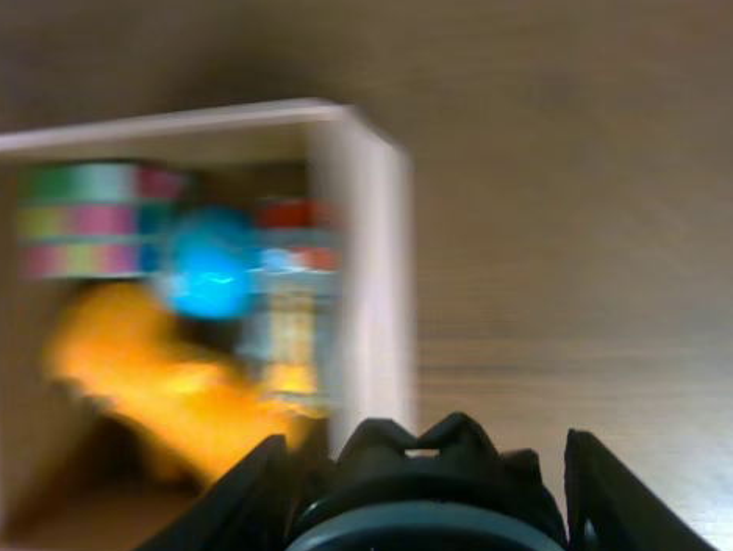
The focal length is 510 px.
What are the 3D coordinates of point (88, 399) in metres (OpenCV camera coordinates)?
(-0.156, 0.070, 0.300)

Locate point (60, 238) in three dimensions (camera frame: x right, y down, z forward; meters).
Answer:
(-0.153, -0.018, 0.267)

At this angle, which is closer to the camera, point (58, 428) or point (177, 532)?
point (177, 532)

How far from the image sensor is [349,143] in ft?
0.601

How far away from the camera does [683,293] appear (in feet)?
0.790

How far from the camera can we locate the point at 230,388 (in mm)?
249

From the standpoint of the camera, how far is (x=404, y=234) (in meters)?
0.278

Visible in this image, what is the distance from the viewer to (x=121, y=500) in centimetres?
28.9

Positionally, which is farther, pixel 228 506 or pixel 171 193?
pixel 171 193

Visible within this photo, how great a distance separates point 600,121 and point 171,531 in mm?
257

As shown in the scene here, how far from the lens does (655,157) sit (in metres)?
0.241

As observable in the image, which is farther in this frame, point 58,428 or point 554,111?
point 58,428

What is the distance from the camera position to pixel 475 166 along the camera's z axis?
0.266m

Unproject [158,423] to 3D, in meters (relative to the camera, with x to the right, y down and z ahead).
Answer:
(-0.100, 0.072, 0.255)

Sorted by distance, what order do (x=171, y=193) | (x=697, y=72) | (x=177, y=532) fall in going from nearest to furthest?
1. (x=177, y=532)
2. (x=697, y=72)
3. (x=171, y=193)

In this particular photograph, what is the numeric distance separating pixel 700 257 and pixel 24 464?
1.148 feet

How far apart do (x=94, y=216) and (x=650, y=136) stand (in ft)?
0.914

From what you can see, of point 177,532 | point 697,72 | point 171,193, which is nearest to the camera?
point 177,532

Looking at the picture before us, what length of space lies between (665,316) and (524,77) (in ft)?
0.468

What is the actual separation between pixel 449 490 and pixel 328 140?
13.6cm

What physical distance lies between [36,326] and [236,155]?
13.4 centimetres

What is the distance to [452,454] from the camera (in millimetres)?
83

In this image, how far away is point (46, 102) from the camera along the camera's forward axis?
338mm
